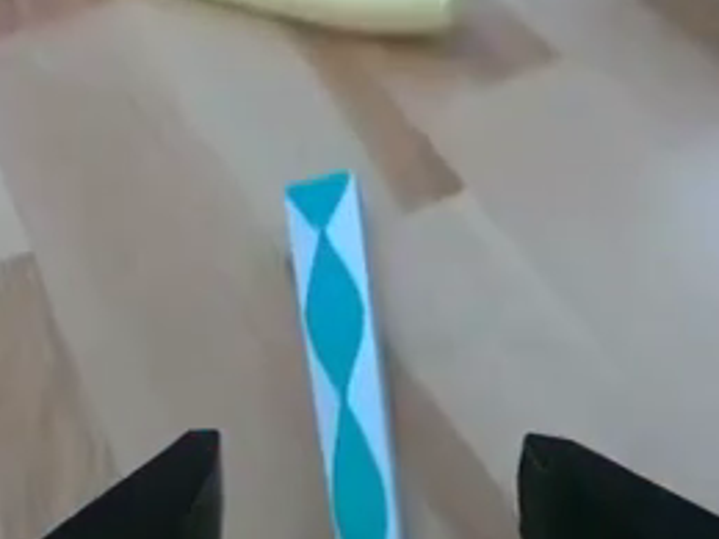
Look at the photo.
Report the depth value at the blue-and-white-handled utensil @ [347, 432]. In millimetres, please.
It's 144 mm away.
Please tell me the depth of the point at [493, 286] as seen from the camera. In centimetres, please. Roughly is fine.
It's roughly 17 cm from the lens.
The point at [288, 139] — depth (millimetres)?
It's 197 mm away.
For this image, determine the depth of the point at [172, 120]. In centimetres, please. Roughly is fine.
Around 20 cm.
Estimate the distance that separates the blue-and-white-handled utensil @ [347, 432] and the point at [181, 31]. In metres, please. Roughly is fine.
About 0.12 m apart.
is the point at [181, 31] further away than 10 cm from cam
Yes.
